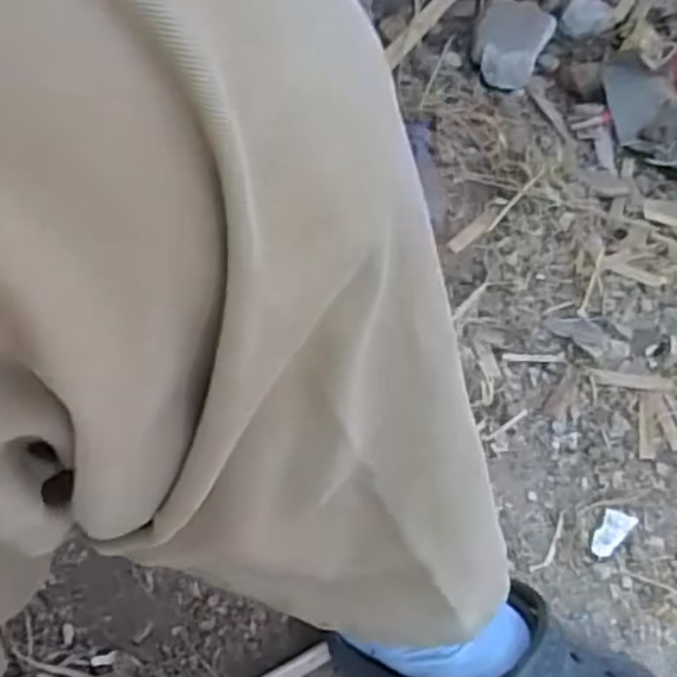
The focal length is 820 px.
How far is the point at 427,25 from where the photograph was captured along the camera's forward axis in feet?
3.41

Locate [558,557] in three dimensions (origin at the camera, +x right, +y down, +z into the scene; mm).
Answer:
(179, 177, 649)

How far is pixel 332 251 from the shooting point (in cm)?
15.1

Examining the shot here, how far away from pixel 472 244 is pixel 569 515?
0.30m

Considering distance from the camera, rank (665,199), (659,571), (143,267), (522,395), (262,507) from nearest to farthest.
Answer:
(143,267) → (262,507) → (659,571) → (522,395) → (665,199)

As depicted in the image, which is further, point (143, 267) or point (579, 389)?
point (579, 389)

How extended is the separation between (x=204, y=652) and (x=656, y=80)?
812 millimetres

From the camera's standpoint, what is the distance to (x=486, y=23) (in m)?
1.04

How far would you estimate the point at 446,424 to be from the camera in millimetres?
271

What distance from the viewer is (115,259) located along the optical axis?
123 mm

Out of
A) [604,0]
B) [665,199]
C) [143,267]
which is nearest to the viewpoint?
[143,267]

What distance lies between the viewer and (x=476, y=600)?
16.05 inches

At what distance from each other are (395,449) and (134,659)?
1.340ft

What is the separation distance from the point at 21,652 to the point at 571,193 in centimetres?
66.1

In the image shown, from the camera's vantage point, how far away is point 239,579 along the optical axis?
381mm

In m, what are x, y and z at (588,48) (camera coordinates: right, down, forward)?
(0.320, -0.370, 1.048)

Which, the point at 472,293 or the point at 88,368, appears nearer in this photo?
the point at 88,368

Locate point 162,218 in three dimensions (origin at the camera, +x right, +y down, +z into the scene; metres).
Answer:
(-0.026, -0.018, 0.125)

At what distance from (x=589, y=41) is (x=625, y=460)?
602 mm

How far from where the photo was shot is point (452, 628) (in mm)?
419

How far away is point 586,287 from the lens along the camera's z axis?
0.79 meters

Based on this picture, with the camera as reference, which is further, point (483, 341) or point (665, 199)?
point (665, 199)

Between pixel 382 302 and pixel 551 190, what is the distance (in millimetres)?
713
